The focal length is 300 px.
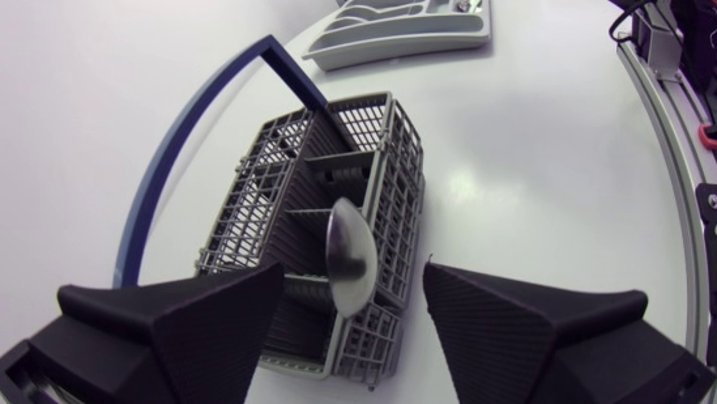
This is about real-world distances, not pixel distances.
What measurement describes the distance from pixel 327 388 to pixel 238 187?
209mm

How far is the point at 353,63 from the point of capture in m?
0.524

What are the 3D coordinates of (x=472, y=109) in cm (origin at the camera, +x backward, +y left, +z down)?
(-34.5, -14.5, -11.7)

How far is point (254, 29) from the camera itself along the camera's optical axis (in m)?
0.788

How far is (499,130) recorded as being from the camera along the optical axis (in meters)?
0.310

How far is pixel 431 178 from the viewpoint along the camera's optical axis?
0.319 meters

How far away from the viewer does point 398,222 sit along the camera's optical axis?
22.6 cm

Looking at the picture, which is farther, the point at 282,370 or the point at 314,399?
the point at 314,399

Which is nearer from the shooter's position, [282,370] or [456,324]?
[456,324]

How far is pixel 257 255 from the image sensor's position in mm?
197

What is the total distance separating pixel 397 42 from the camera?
437 millimetres

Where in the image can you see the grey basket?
(247,203)

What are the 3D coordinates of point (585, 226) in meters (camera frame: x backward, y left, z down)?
(-0.212, -0.208, 0.025)

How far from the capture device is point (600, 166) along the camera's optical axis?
230mm

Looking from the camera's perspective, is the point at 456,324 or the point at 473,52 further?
the point at 473,52

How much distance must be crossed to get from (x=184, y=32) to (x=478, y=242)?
81.8 cm

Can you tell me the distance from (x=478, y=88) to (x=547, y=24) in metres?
0.232

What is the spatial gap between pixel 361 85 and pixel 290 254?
1.176 ft

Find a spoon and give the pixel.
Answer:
(348, 252)
